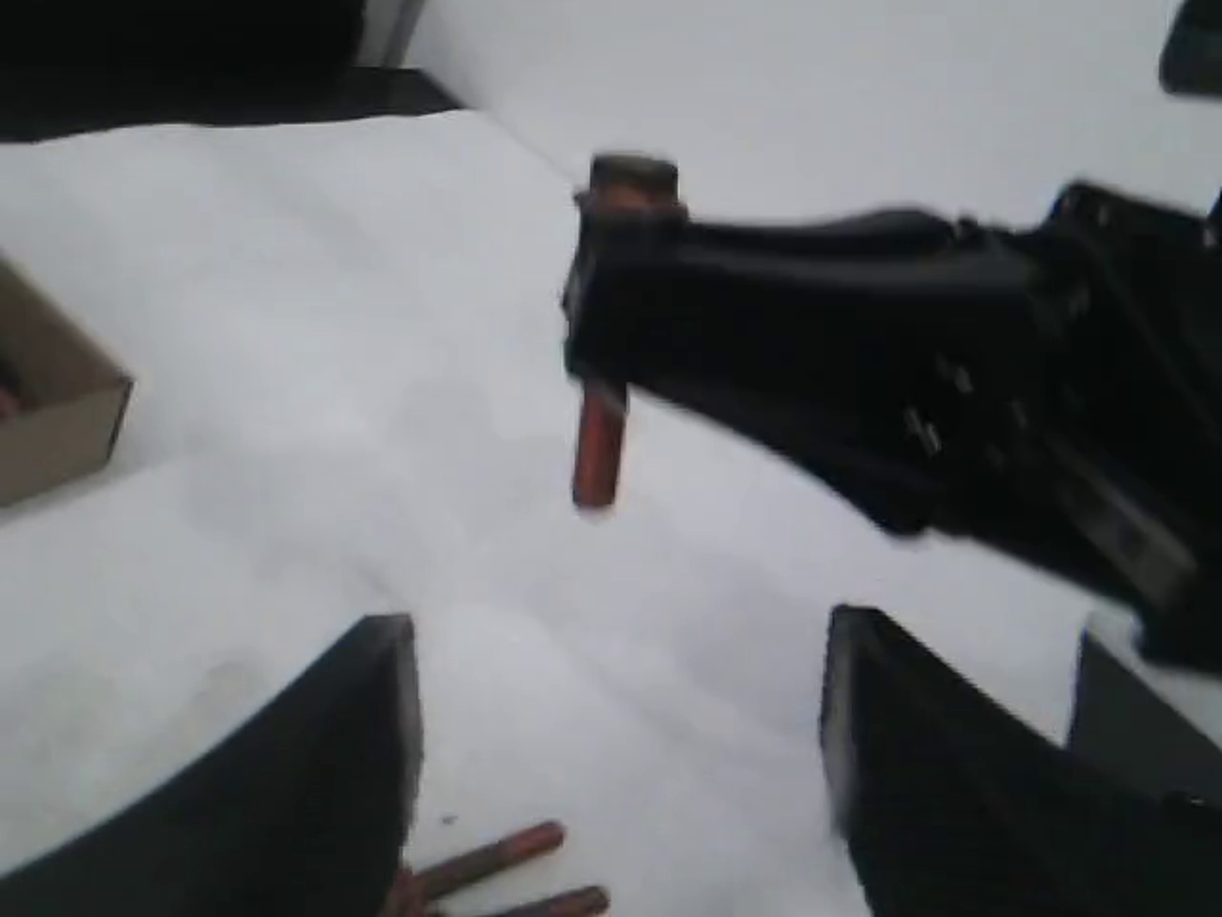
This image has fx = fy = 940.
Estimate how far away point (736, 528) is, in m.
0.457
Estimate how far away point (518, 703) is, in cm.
33.8
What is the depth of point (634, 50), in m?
0.691
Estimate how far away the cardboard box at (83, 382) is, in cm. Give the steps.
Physical size: about 3.8 cm
Endpoints: (20, 382), (130, 382)
Apparent size = 130 - 20 = 110 px
Distance = focal length * physical size / apparent size = 940 * 3.8 / 110 = 32.5 cm
